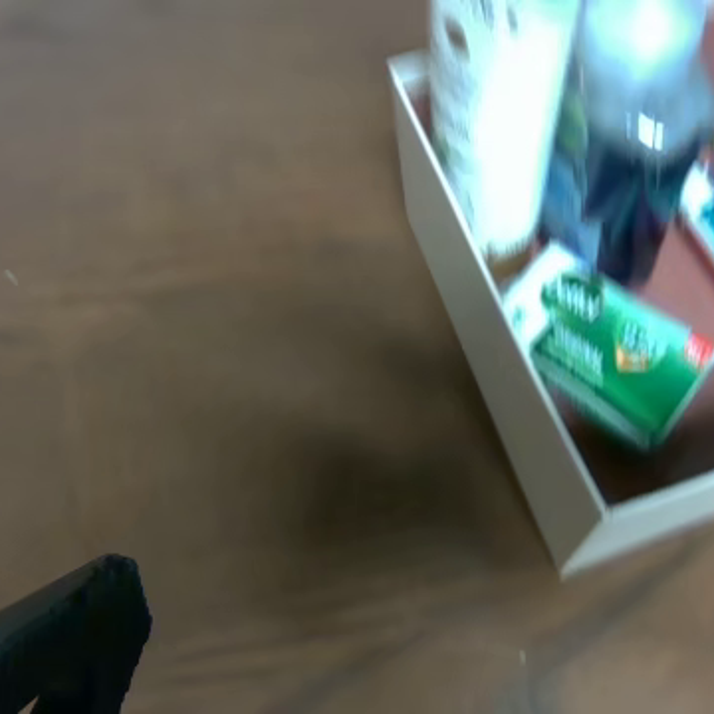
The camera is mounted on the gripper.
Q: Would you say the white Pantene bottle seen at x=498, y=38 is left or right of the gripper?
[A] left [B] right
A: [B] right
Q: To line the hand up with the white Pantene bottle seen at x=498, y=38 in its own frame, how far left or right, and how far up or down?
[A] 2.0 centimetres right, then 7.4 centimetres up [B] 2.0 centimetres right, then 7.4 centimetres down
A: [A] 2.0 centimetres right, then 7.4 centimetres up
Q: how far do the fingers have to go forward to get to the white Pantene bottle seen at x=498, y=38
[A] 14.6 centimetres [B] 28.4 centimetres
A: [A] 14.6 centimetres
